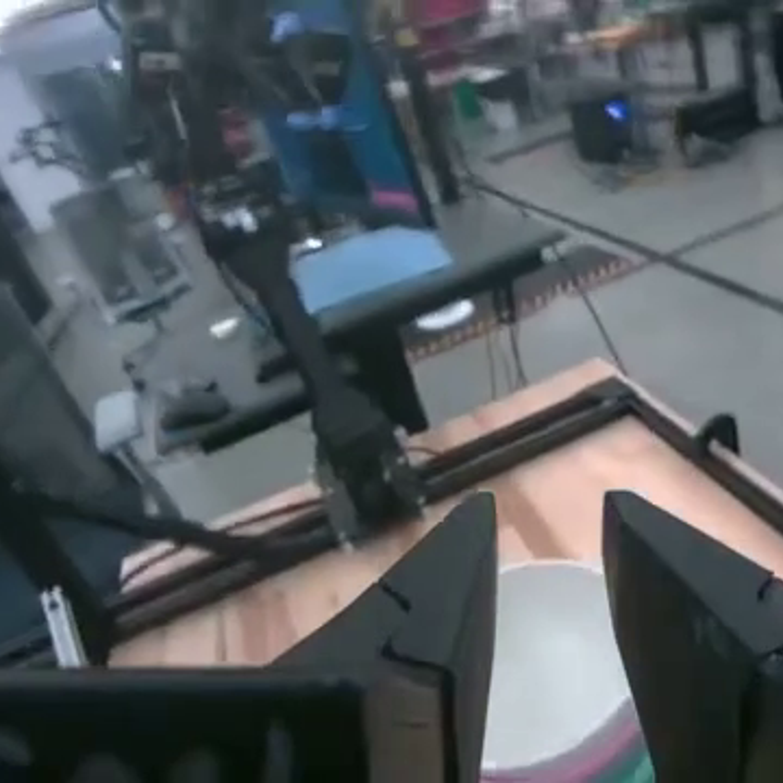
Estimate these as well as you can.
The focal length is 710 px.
Which horizontal and vertical shift centers the end effector on the white bowl @ (557, 692) (inches)? Answer in JSON. Use signs: + is right and down. -> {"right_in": 1.5, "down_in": 11.1}
would 5.6 in of forward travel leave the gripper short of the white bowl @ (557, 692)
Answer in JSON. -> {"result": true}
